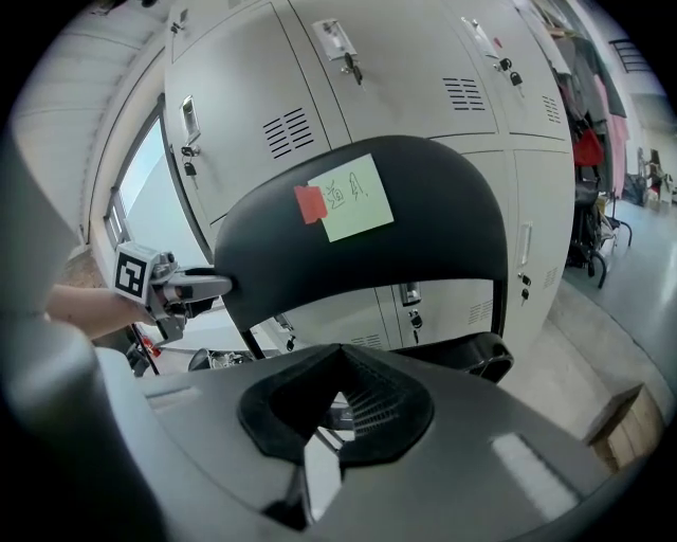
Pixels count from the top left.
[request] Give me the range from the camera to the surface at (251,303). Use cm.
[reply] 22.7 centimetres
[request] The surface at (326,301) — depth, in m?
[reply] 0.306 metres
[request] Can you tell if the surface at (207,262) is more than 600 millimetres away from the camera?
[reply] Yes
